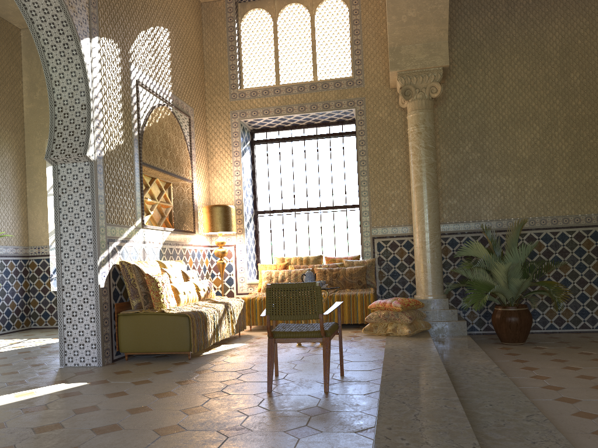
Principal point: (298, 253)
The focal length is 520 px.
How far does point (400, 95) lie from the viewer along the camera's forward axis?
1092cm

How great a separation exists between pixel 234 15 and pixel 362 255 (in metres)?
6.67

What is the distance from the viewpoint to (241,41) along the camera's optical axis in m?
12.9

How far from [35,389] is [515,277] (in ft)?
26.8

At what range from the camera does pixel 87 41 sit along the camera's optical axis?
784 centimetres

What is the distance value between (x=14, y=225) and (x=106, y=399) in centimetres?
929

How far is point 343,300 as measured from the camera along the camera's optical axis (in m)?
10.8

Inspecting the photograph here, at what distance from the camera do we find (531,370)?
7826 mm

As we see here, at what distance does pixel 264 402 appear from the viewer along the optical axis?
5336 mm

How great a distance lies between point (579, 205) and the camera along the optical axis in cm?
1118

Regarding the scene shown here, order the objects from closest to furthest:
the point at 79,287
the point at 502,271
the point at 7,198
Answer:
the point at 79,287, the point at 502,271, the point at 7,198

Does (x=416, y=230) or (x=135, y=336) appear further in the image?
(x=416, y=230)

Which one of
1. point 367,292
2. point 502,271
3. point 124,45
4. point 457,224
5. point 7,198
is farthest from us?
point 7,198

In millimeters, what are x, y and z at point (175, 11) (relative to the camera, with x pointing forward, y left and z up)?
(11192, 2673, 5233)

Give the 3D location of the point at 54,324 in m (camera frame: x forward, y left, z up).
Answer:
(13.48, 6.37, -1.87)

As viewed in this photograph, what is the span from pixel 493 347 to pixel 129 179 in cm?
736

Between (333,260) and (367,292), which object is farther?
(333,260)

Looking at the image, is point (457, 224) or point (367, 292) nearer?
point (367, 292)

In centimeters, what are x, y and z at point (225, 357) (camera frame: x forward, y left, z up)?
(805, 114, -164)

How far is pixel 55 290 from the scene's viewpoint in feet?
44.9

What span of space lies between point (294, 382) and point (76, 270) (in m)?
3.95

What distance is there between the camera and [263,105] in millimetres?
12506

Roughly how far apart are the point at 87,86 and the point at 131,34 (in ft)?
6.59
